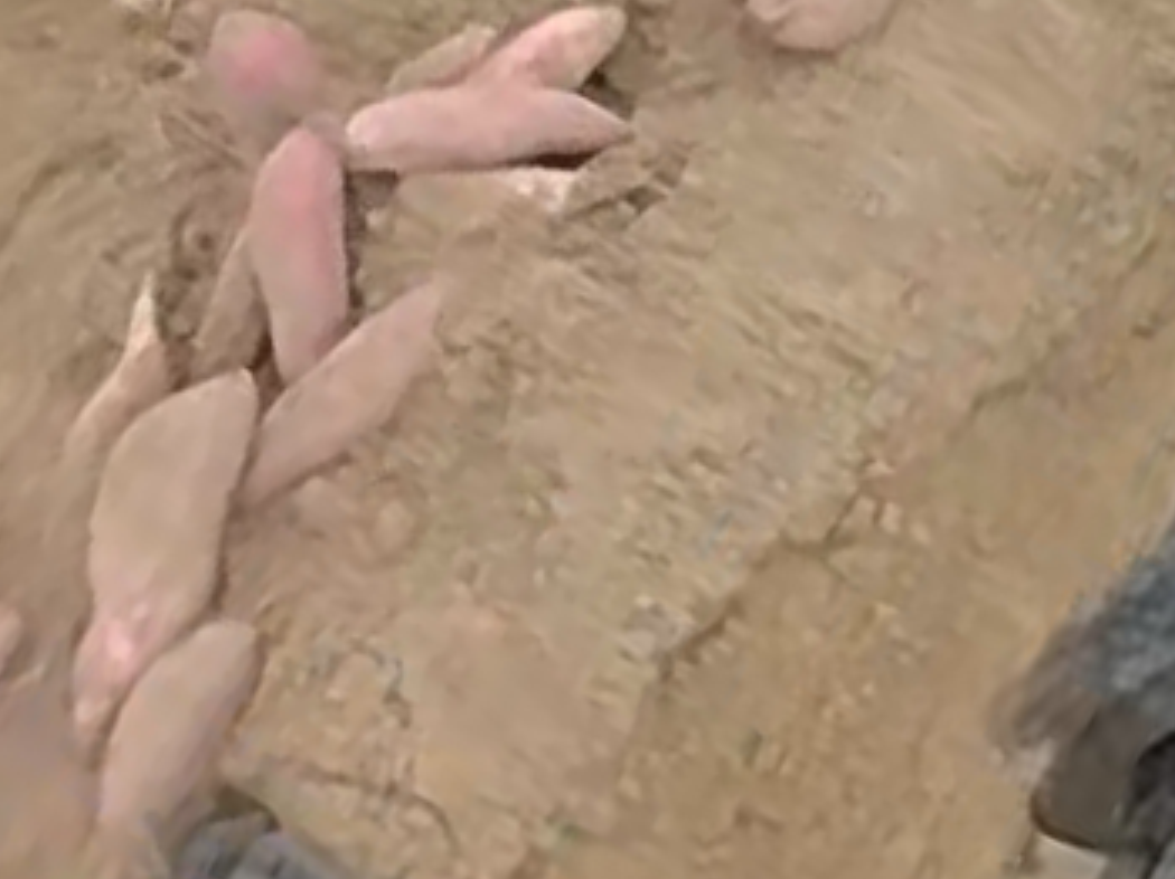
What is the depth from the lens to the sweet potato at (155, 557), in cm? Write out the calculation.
Opposite edges: (188, 387), (96, 740)
True span parallel to the image plane ≈ 25.7 cm
Span in pixels = √((188 - 96)² + (740 - 387)²) = 365 px
Focal length ≈ 2230 px
Depth = focal length · true span / span in pixels = 2230 · 25.7 / 365 = 157.0 cm
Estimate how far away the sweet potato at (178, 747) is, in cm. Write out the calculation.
Opposite edges: (229, 619), (118, 844)
True span parallel to the image plane ≈ 17.4 cm
Span in pixels = √((229 - 118)² + (844 - 619)²) = 251 px
Depth = focal length · true span / span in pixels = 2230 · 17.4 / 251 = 154.6 cm
